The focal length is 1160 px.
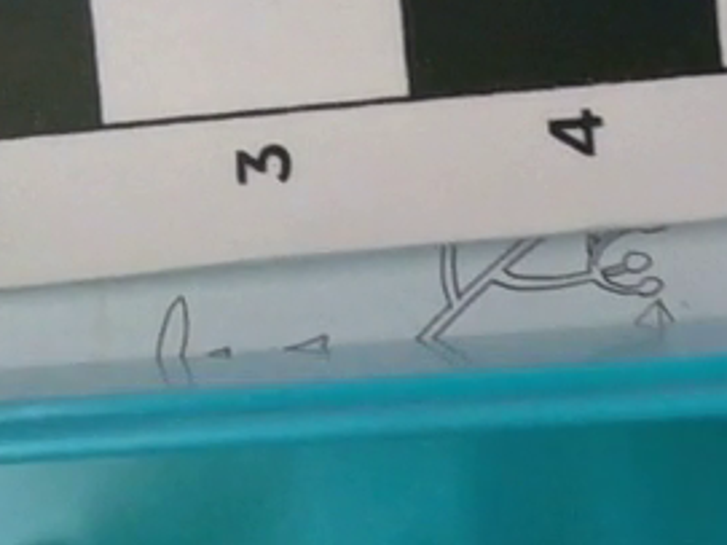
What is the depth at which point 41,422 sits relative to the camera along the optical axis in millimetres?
86

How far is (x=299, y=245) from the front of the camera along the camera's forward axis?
0.140 meters

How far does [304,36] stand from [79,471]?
6.0cm

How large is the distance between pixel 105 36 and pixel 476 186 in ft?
0.158

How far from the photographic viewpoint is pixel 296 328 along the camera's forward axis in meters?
0.142

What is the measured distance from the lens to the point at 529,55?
0.453ft

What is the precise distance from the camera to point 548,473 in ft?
0.449

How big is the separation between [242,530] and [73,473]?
0.022m

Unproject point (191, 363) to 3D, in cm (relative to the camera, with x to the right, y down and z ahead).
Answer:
(-2.1, 1.1, 14.3)

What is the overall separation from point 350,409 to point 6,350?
0.075 metres

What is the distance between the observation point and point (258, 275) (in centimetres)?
14.2

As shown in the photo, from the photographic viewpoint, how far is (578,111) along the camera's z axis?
0.137 meters

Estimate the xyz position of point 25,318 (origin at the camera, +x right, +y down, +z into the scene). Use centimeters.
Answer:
(-4.2, 0.6, 14.4)

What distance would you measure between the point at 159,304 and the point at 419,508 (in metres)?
0.041

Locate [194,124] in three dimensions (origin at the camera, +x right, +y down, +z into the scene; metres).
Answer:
(-0.020, -0.018, 0.141)

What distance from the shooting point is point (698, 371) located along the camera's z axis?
0.083 meters

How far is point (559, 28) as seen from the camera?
5.42 inches
